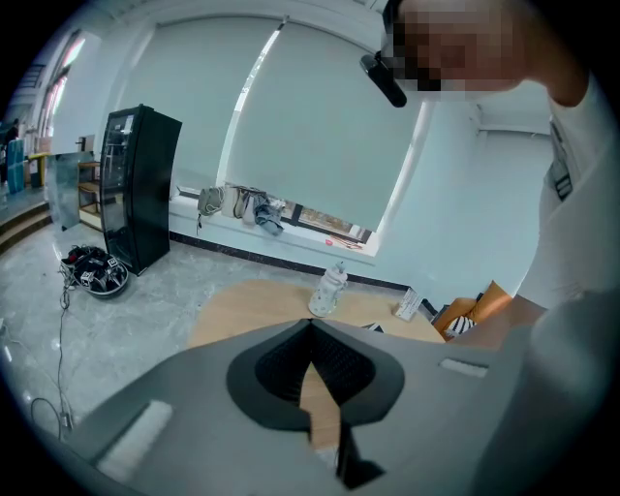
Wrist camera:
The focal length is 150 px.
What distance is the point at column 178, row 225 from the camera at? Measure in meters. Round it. 1.1
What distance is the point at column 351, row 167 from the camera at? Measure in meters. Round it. 1.3
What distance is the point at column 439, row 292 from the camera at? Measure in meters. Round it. 1.6
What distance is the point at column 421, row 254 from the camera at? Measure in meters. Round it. 1.7
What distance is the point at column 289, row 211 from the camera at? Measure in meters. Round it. 1.6
